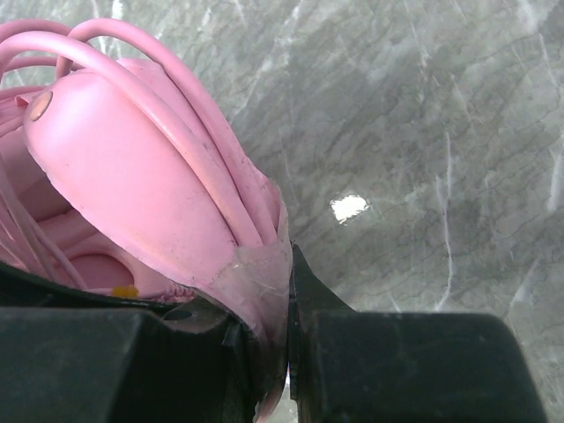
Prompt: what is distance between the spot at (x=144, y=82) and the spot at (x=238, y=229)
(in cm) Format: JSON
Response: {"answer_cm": 4.7}

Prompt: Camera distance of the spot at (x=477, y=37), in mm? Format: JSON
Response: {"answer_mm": 166}

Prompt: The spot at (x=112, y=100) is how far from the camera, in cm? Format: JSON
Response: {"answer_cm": 9.0}

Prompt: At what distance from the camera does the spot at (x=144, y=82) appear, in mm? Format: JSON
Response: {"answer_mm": 91}

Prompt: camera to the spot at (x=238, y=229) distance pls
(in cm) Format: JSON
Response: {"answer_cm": 8.4}

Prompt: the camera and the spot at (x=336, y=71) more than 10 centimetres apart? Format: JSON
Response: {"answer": true}

